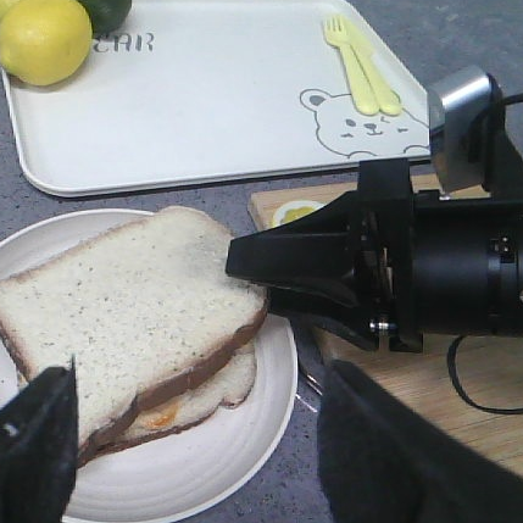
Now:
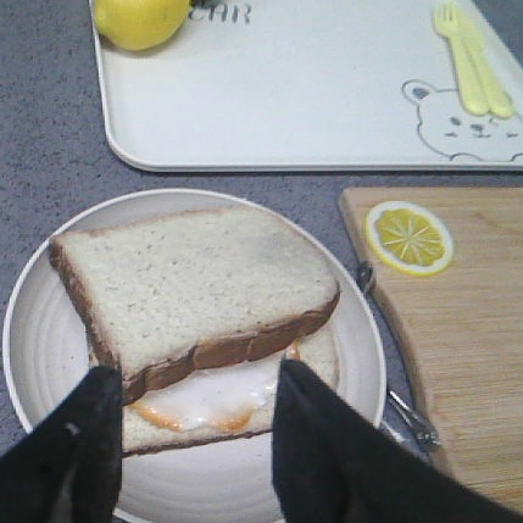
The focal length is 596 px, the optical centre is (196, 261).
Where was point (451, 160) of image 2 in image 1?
[349, 158]
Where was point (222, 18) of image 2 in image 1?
[127, 48]
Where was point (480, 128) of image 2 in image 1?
[373, 127]
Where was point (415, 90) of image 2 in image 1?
[311, 98]
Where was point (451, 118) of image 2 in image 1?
[346, 120]
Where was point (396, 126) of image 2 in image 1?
[297, 132]
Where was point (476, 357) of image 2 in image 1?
hidden
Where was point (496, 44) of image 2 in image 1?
[382, 49]
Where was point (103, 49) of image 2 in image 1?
[12, 87]
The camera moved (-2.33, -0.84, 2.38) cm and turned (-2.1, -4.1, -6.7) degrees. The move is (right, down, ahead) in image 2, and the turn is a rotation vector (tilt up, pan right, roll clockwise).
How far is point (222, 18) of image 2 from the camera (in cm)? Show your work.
Same point in image 1: (127, 48)
Lens distortion: small
Corrected for the turn = (127, 48) rotated by (2.1, 4.1, 6.7) degrees = (196, 20)
Shift in x = 196 - 222 = -26 px
Pixels from centre = 196 - 196 = 0 px
Depth = (focal length * move right - pixels from centre * move ahead) / shift = (596 * (-2.33) - 0 * 2.38) / (-26) = (-1388.68 - 0) / (-26) = -1388.68 / (-26) = 53.4 cm
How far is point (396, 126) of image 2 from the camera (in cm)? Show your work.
Same point in image 1: (297, 132)
Lens distortion: small
Corrected for the turn = (297, 132) rotated by (2.1, 4.1, 6.7) degrees = (359, 122)
Shift in x = 359 - 396 = -37 px
Pixels from centre = 359 - 196 = 163 px
Depth = (focal length * move right - pixels from centre * move ahead) / shift = (596 * (-2.33) - 163 * 2.38) / (-37) = (-1388.68 - 387.94) / (-37) = -1776.62 / (-37) = 48.0 cm
